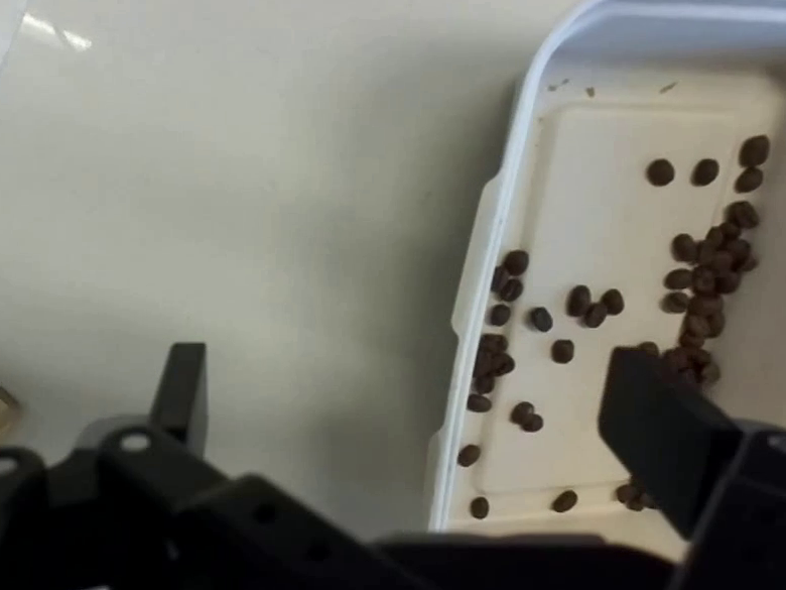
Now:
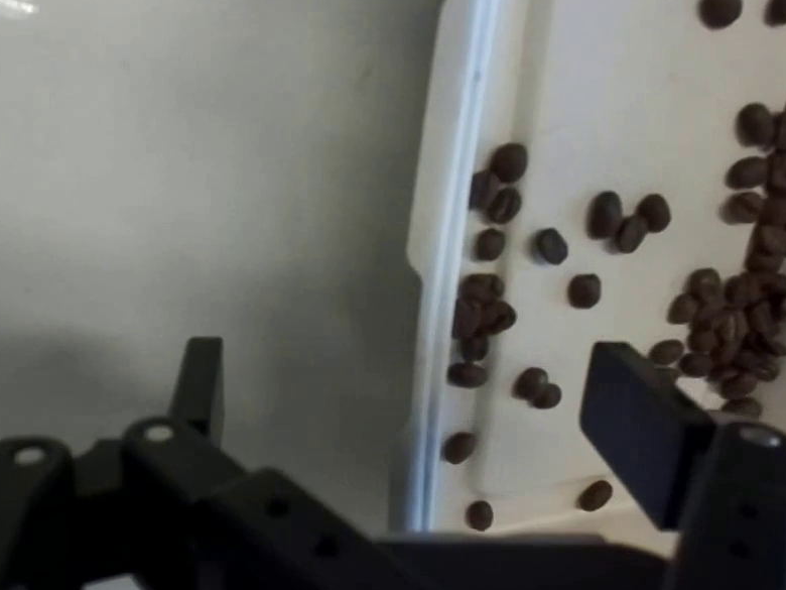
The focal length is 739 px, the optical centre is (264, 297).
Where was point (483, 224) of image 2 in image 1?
[496, 301]
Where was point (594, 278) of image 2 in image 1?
[569, 343]
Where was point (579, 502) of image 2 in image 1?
[553, 505]
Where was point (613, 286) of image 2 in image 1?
[582, 350]
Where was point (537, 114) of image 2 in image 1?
[536, 232]
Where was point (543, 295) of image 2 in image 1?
[534, 351]
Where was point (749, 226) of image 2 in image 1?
[680, 315]
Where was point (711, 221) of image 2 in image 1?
[653, 310]
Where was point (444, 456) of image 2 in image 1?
[459, 460]
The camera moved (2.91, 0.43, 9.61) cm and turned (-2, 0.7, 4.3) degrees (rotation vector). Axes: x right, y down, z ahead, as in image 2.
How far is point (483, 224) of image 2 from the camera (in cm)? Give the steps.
Match in image 1: (496, 301)
Lens distortion: small
With the camera's turn undone = (496, 301) rotated by (2, -0.7, -4.3) degrees = (485, 258)
Parallax in y = 258 - 224 = 34 px
Pixels from centre = 258 - 297 = -39 px
Depth = (focal length * move down - pixels from centre * move ahead) / parallax = (739 * 0.43 - (-39) * 9.61) / 34 = (317.77 - (-374.79)) / 34 = 692.56 / 34 = 20.4 cm
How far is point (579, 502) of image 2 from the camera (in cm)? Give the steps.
Match in image 1: (553, 505)
Lens distortion: small
With the camera's turn undone = (553, 505) rotated by (2, -0.7, -4.3) degrees = (554, 455)
Parallax in y = 455 - 502 = -47 px
Pixels from centre = 455 - 297 = 158 px
Depth = (focal length * move down - pixels from centre * move ahead) / parallax = (739 * 0.43 - 158 * 9.61) / (-47) = (317.77 - 1518.38) / (-47) = -1200.61 / (-47) = 25.5 cm
